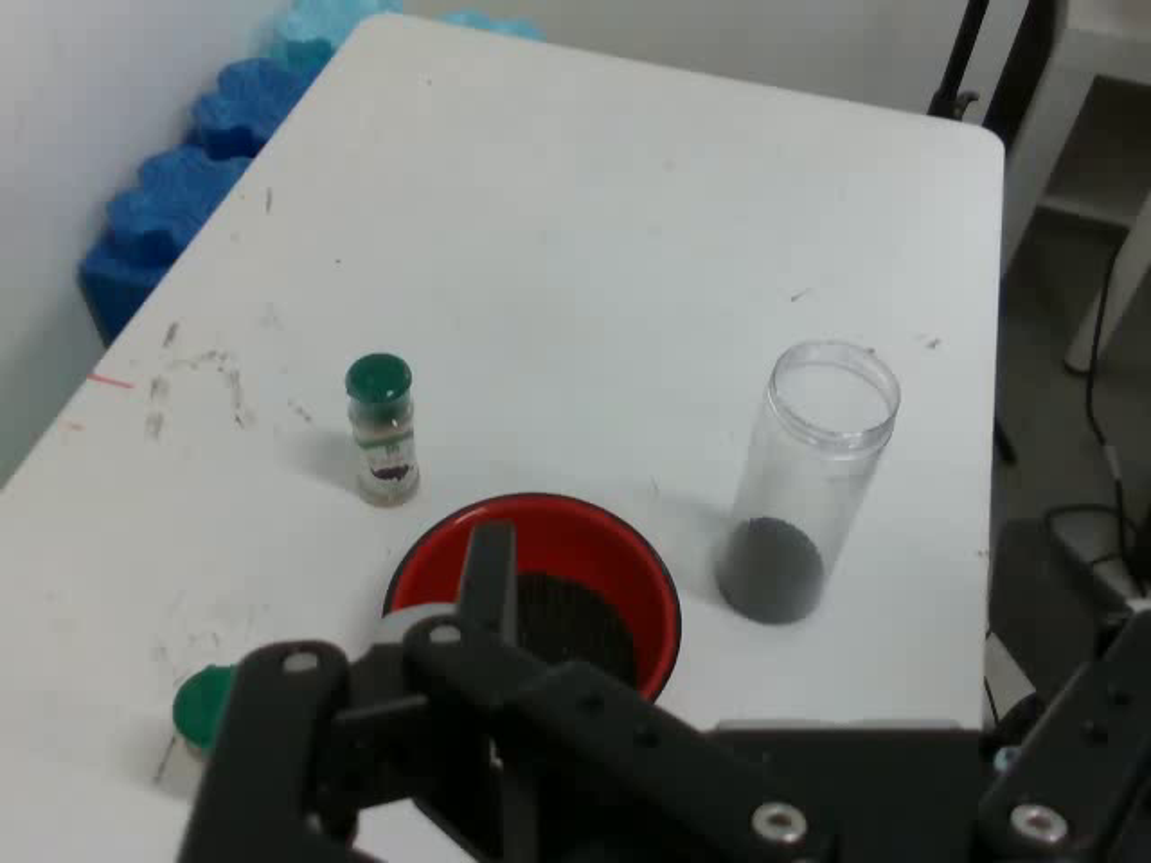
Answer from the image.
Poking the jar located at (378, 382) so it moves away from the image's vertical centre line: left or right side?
right
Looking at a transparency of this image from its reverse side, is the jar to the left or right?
right
